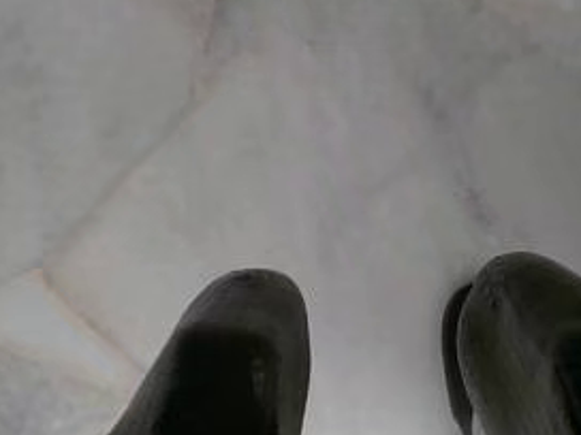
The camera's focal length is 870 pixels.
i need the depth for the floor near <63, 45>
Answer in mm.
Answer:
721
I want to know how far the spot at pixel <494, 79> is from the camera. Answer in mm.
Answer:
663
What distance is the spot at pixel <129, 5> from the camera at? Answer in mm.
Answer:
713
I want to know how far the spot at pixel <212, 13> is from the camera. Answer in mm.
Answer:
701
